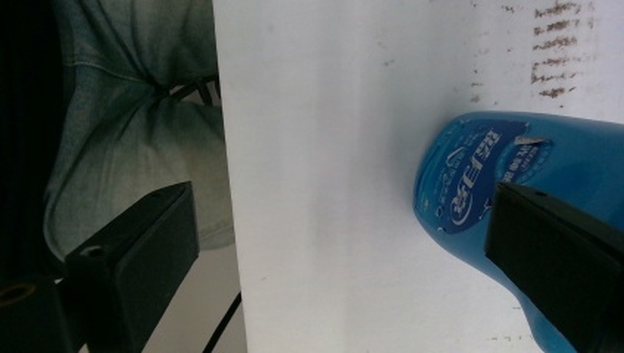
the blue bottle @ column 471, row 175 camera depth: 0.168 meters
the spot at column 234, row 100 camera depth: 0.232 meters
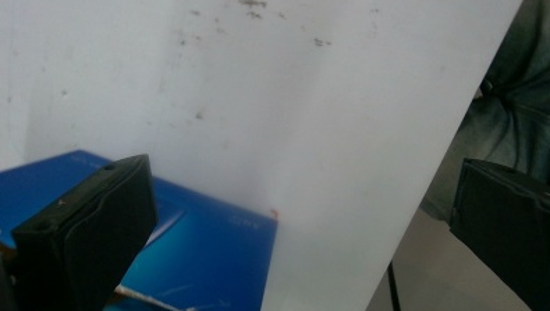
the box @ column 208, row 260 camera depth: 0.243 meters
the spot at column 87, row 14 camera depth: 0.308 meters
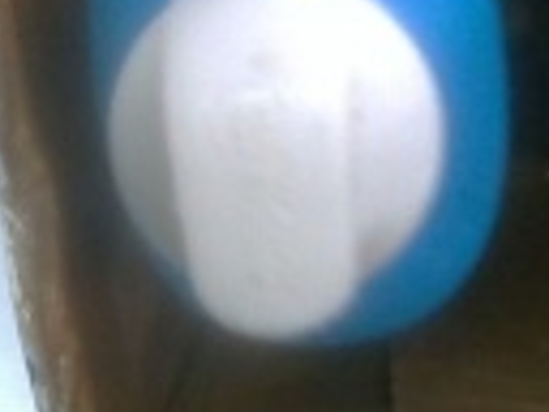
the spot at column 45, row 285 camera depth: 0.133 meters
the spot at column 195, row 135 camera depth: 0.082 meters
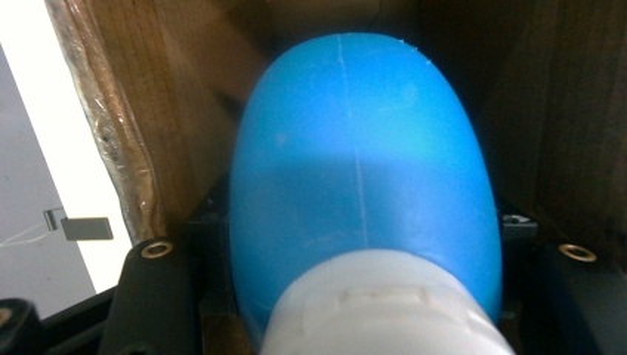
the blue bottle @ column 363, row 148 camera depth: 0.070 meters
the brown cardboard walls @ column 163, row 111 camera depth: 0.076 meters
